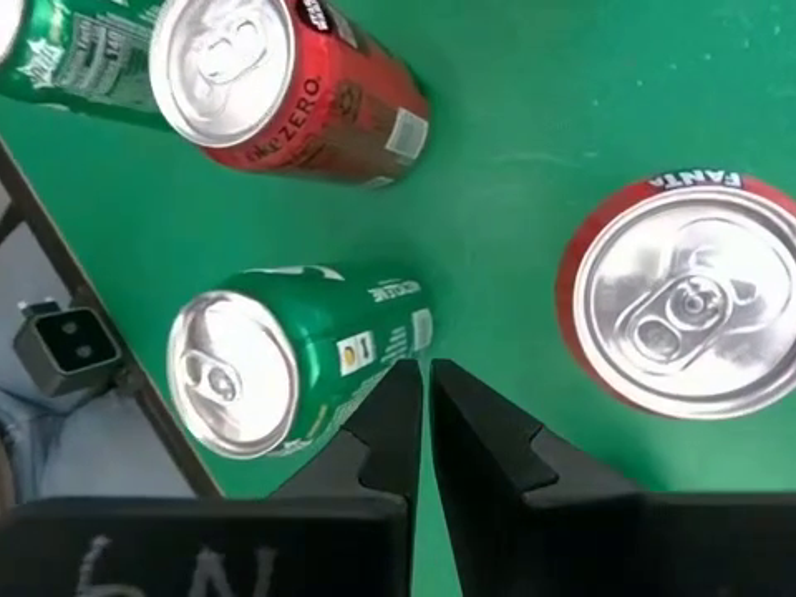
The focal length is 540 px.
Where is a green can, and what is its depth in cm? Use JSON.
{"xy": [287, 342], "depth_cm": 16.8}
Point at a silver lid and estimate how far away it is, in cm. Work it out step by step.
Pixel: (231, 362)
Endpoints: (232, 292), (232, 456)
Size in pixels = 456 - 292 = 164 px
True size ~ 5.5 cm
Distance from the camera = focal length * true size / size in pixels = 540 * 5.5 / 164 = 18.1 cm
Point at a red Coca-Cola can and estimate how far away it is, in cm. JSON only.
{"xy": [282, 90], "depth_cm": 15.9}
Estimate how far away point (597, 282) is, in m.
0.133
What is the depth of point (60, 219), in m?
0.374
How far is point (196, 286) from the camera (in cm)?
33.5
